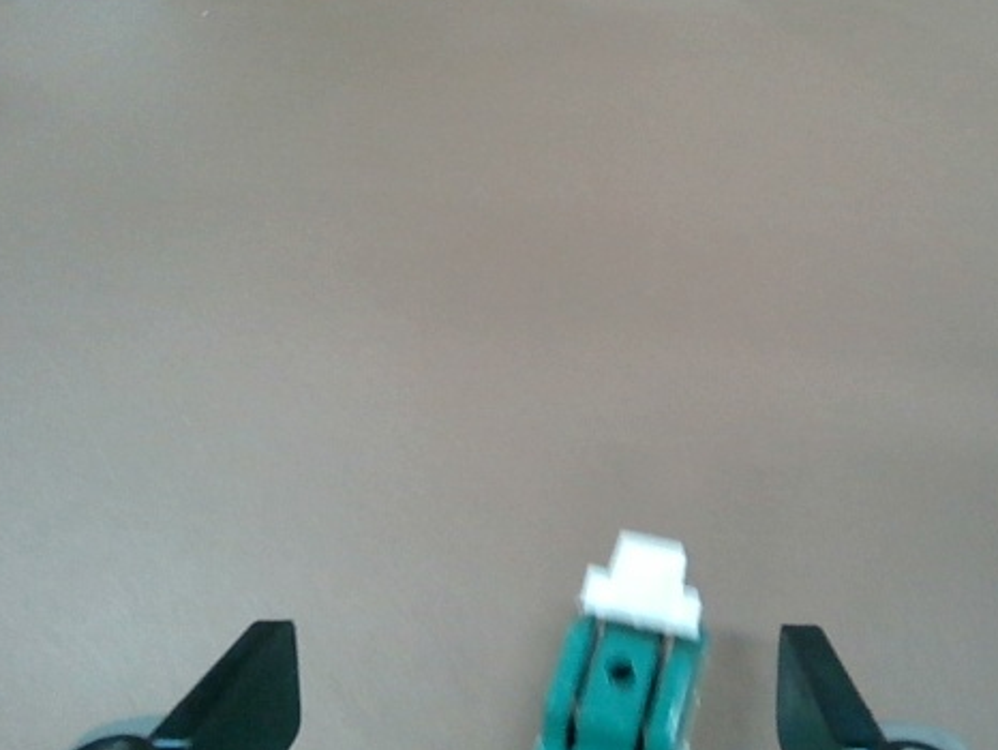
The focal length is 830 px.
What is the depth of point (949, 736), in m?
0.279
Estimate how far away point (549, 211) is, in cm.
45.4
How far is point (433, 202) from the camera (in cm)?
46.7
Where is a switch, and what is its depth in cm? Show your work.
Pixel: (620, 721)
Edges: (550, 691), (686, 729)
Apparent size = sqrt((686 - 550)^2 + (729 - 691)^2) = 141 px
Physical size ≈ 4.3 cm
Depth = focal length * physical size / apparent size = 830 * 4.3 / 141 = 25.3 cm
